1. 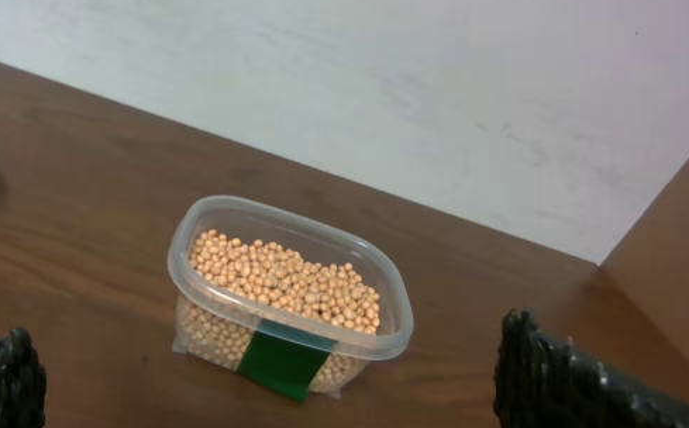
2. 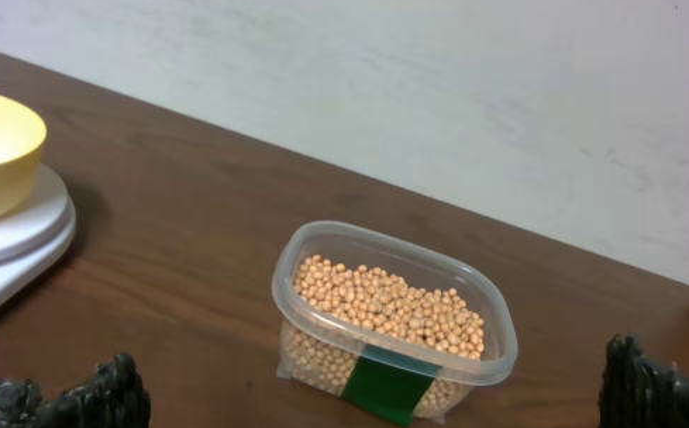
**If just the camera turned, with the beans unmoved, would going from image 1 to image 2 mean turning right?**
no

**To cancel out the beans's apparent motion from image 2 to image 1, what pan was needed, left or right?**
left

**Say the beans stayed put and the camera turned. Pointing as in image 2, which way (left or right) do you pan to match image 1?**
right

